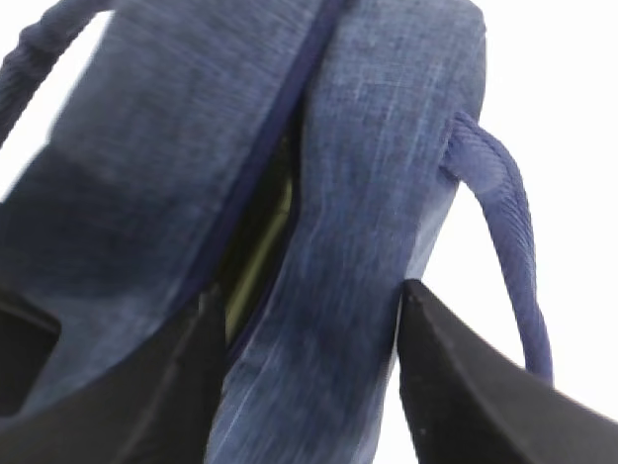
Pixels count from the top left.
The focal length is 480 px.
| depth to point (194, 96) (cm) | 12.3 |
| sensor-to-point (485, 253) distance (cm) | 31.2 |
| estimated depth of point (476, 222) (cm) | 31.3 |
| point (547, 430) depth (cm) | 6.4 |
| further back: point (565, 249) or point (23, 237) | point (565, 249) |
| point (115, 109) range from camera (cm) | 12.1 |
